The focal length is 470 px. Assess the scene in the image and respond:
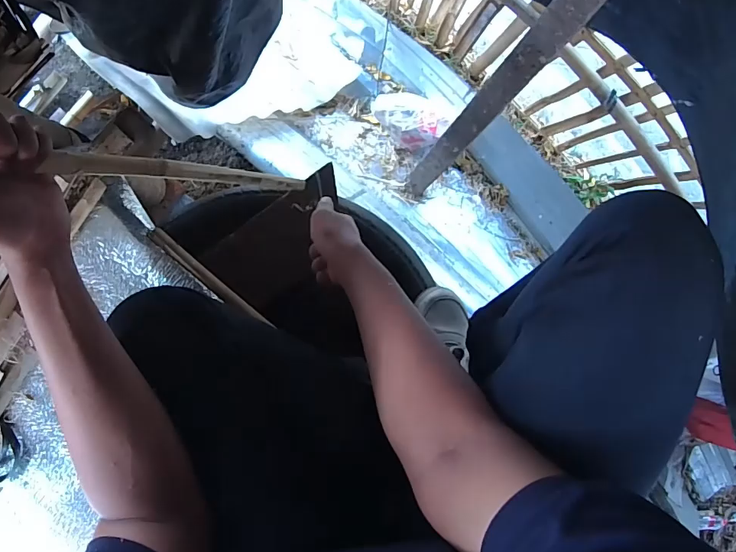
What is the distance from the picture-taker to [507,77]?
2.265 ft

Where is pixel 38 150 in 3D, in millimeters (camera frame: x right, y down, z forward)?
(-234, -89, 268)

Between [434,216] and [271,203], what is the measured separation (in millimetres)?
547

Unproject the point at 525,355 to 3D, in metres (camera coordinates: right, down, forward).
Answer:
(0.125, 0.062, 0.350)

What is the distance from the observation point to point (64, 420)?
0.298 meters

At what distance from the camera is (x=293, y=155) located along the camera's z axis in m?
1.005

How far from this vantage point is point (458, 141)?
876 millimetres

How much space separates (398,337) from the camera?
1.403 feet

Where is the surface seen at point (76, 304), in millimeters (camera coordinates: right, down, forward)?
(-214, 25, 301)

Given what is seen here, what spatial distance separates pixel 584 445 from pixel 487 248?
91.8 centimetres

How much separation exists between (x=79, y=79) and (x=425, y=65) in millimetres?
944

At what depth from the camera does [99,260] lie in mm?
492

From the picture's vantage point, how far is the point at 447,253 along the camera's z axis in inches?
42.83

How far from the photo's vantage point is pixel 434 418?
0.370 meters

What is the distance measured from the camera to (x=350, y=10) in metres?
1.061

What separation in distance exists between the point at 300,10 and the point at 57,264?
107.0 centimetres
